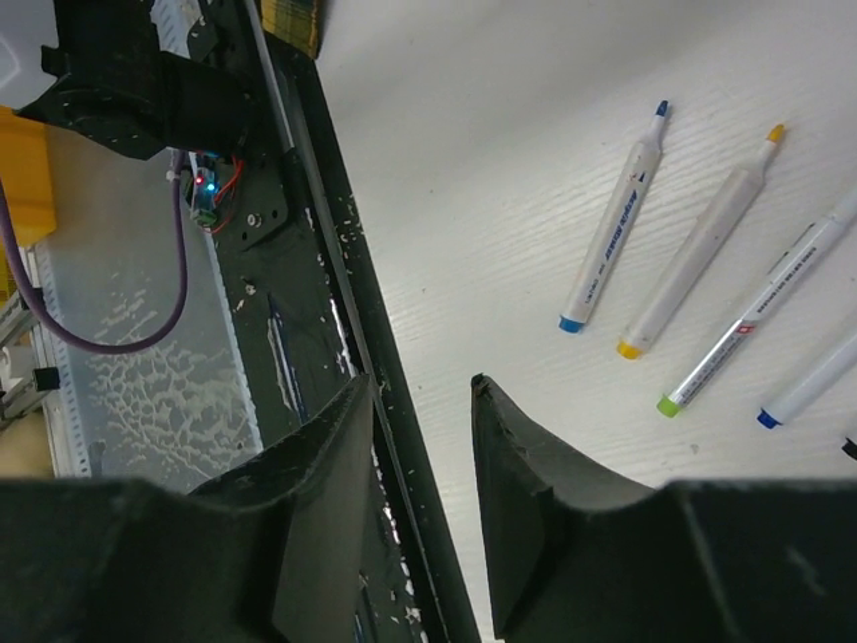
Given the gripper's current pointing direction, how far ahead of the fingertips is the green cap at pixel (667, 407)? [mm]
36 mm
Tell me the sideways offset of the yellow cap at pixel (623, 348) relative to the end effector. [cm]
9.2 cm right
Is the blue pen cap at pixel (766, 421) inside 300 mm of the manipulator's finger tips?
yes
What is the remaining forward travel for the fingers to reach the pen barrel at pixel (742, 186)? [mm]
96 mm
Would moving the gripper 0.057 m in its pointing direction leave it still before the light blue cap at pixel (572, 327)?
yes
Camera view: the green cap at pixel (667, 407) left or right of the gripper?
right
